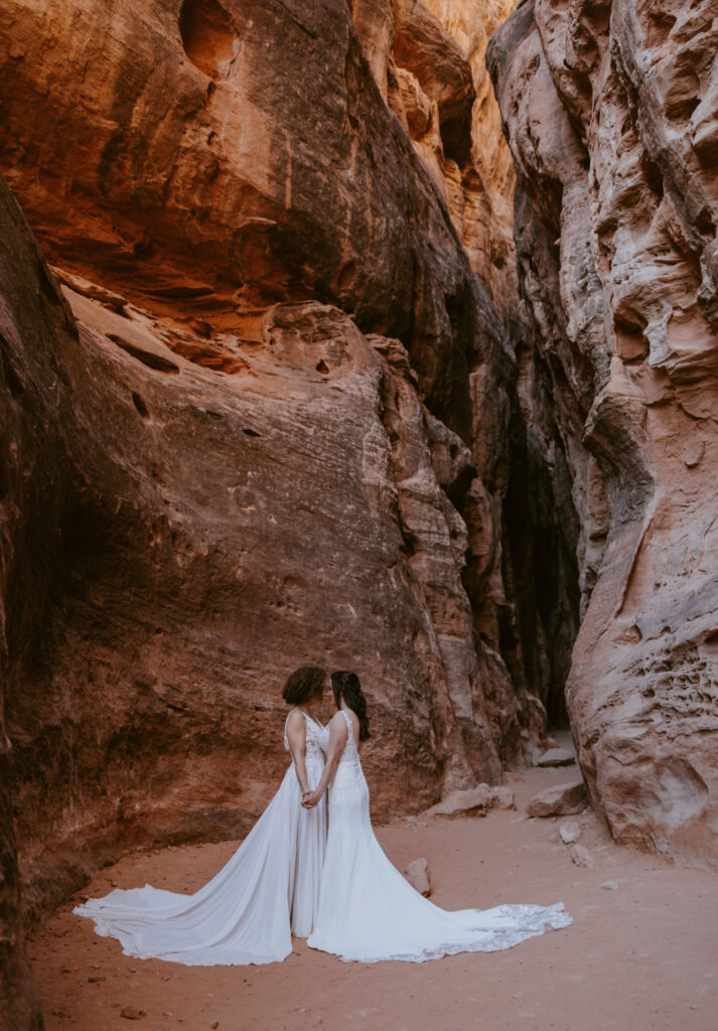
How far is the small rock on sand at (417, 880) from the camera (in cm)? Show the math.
Opposite edges: (419, 858), (426, 897)
Physical size ≈ 28.5 cm
Apparent size = √((426 − 419)² + (897 − 858)²) = 40 px
Focal length ≈ 810 px
Distance = focal length × physical size ÷ apparent size = 810 × 28.5 ÷ 40 = 577.1 cm
